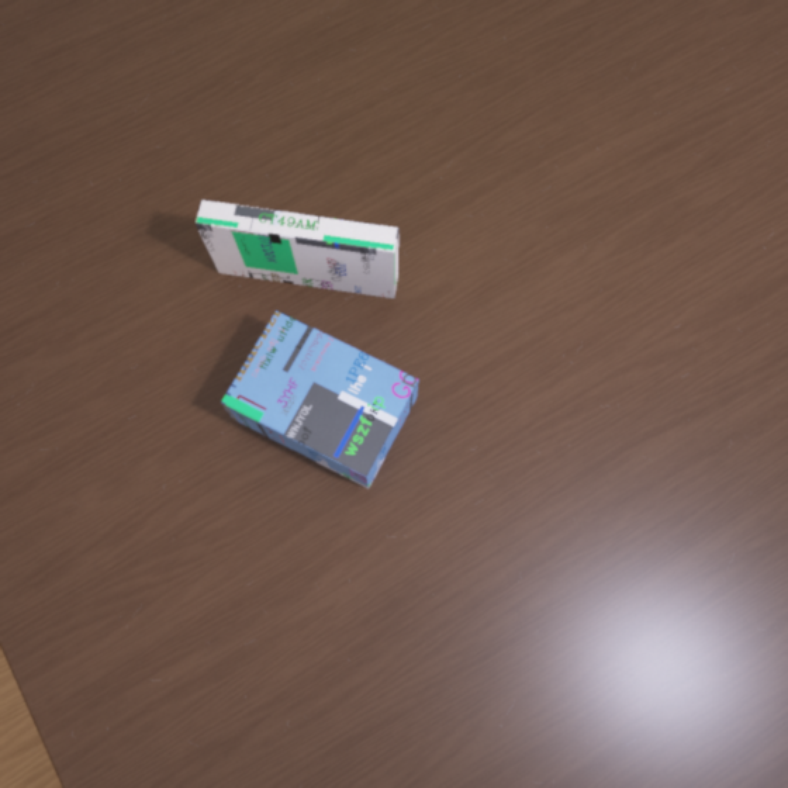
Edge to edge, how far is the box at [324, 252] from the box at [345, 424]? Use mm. 37 mm.
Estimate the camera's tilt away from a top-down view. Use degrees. 17 deg.
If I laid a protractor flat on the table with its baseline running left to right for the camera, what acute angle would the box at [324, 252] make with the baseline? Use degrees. 9 deg.
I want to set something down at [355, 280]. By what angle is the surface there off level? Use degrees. 90 deg.
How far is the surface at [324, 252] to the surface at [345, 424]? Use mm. 110 mm.
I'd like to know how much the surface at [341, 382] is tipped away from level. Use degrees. 0 deg.
